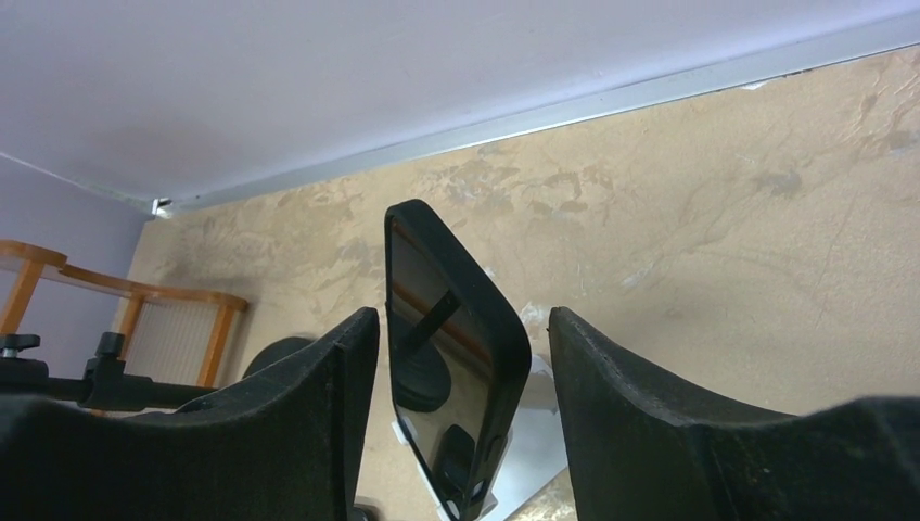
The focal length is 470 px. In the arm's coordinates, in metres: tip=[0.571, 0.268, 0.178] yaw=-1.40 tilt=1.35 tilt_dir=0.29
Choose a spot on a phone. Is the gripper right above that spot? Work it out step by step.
Phone: at (456, 358)
Spot straight below the gripper: (463, 316)
Offset right in the image ≈ -0.002 m
Offset up in the image ≈ -0.014 m
Image right, in the arm's axes = (cos(yaw), sin(yaw)) = (cos(-1.40), sin(-1.40)) = (0.170, -0.985)
Image up, in the arm's axes = (-sin(yaw), cos(yaw)) = (0.985, 0.170)
Move = offset right · image right + offset up · image up = -0.002 · (0.170, -0.985) + (-0.014) · (0.985, 0.170) = (-0.014, 0.000) m
Goal = tip + move = (0.571, 0.268) + (-0.014, 0.000) = (0.557, 0.268) m
Distance to move = √((-0.014)² + 0.000²) = 0.014 m
Lined up (within 0.02 m)? 0.014 < 0.02, so yes
